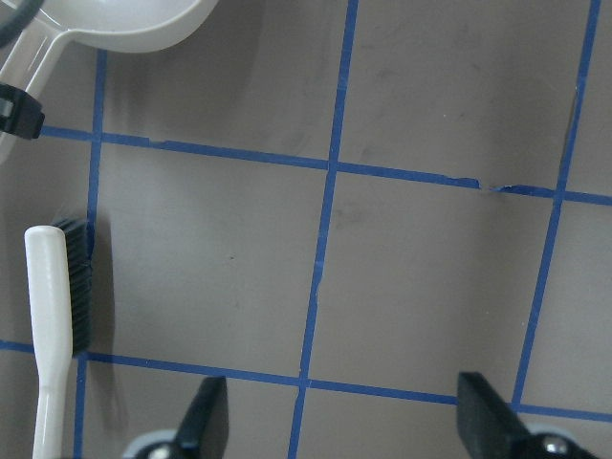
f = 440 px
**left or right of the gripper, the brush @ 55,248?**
left

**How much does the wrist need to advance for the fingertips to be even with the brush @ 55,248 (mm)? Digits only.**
258

